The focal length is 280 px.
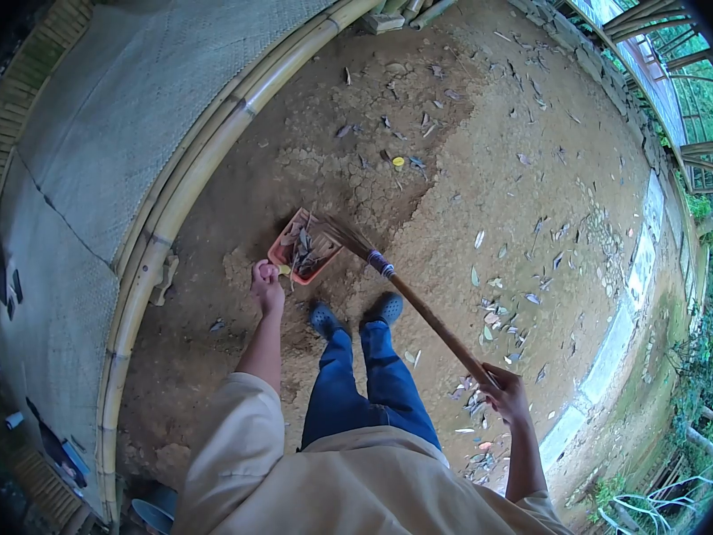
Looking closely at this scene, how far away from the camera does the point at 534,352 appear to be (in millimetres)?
1467

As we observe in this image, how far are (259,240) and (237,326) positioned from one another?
1.484ft

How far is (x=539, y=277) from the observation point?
143.4 centimetres

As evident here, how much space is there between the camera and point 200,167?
62.7 cm

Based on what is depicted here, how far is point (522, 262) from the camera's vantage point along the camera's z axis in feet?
4.66

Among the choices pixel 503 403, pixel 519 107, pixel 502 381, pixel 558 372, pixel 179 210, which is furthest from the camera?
pixel 558 372

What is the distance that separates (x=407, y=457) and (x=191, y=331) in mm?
1285

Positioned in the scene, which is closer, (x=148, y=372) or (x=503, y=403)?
(x=503, y=403)

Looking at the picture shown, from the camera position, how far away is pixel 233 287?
124.8 cm

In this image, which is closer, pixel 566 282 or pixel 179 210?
pixel 179 210

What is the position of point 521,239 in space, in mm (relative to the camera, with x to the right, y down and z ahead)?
(988, -173, 1422)

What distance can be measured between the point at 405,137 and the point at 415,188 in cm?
29.3

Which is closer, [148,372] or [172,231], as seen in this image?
[172,231]

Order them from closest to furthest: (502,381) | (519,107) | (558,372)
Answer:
(502,381) → (519,107) → (558,372)

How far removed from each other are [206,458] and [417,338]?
4.169ft

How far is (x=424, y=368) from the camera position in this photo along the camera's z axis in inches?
54.78

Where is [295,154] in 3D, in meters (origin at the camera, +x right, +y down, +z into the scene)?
(-0.300, -0.551, 1.238)

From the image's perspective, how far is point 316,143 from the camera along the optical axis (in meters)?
1.26

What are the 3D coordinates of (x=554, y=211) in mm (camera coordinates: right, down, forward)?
(1311, -383, 1442)

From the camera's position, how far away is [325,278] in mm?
1288

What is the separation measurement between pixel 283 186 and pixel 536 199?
1.48 meters

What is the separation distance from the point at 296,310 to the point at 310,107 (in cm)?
105.6

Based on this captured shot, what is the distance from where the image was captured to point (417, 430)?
0.53 meters
